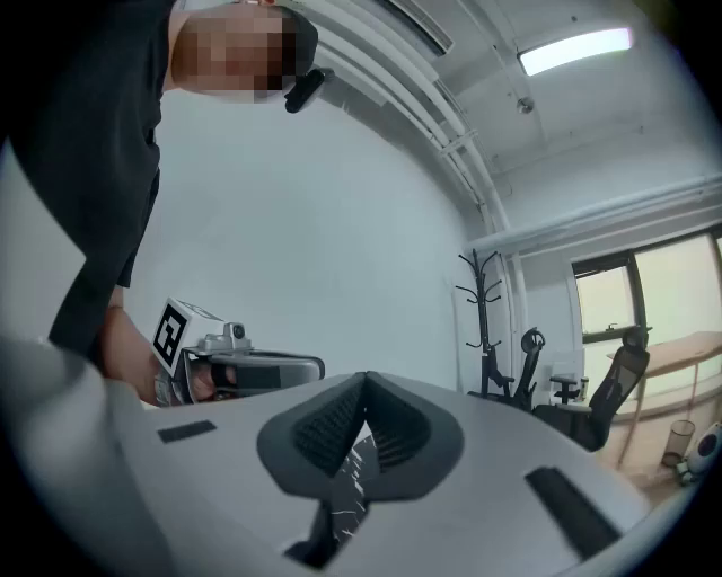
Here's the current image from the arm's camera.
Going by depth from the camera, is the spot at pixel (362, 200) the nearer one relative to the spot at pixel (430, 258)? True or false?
true
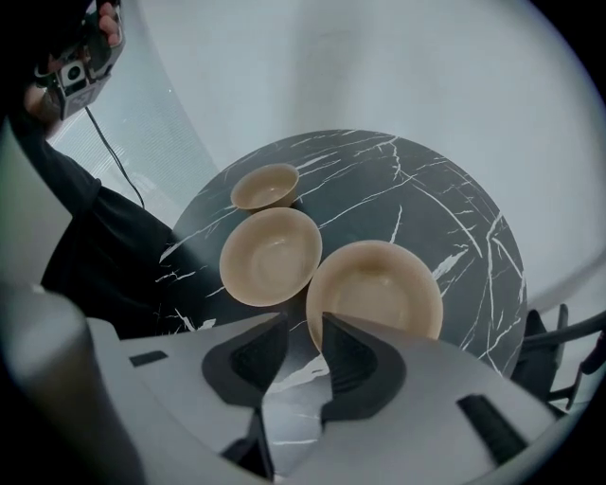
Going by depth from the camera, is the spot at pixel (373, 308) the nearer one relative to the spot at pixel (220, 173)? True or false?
true
